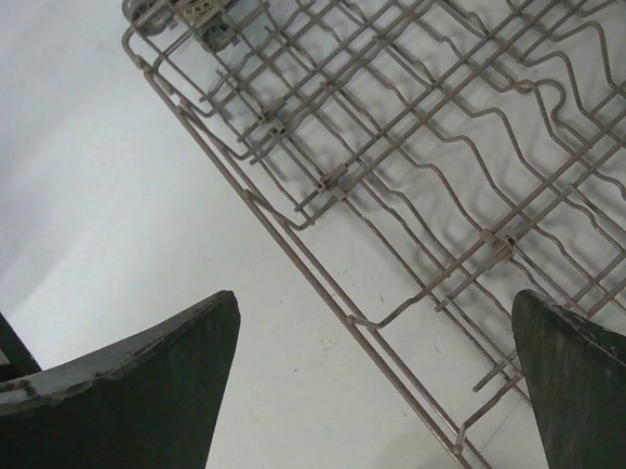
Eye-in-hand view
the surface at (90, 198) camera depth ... 46 centimetres
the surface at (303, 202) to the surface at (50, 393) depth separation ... 30 centimetres
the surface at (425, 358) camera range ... 32 centimetres
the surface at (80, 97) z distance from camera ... 49 centimetres
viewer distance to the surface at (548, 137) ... 33 centimetres
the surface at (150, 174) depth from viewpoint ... 44 centimetres
